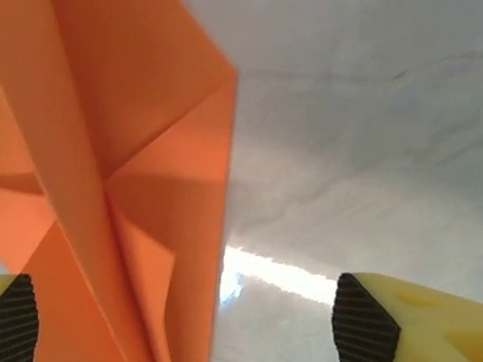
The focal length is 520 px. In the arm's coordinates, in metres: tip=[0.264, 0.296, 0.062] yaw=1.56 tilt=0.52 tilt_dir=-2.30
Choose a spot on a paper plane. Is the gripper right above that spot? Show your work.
Paper plane: at (79, 131)
Spot straight below the gripper: (259, 212)
Offset right in the picture: about -0.051 m
Offset up in the picture: about 0.021 m
Picture right, in the arm's axes = (cos(yaw), sin(yaw)) = (cos(1.56), sin(1.56)) = (0.011, 1.000)
Picture up, in the arm's axes = (-sin(yaw), cos(yaw)) = (-1.000, 0.011)
Move = offset right * picture right + offset up * picture up = -0.051 * (0.011, 1.000) + 0.021 * (-1.000, 0.011) = (-0.022, -0.051) m
Goal = tip + move = (0.264, 0.296) + (-0.022, -0.051) = (0.242, 0.245) m
Distance to move = sqrt((-0.022)^2 + (-0.051)^2) = 0.056 m
Lined up (within 0.02 m)? 0.056 >= 0.02, so no
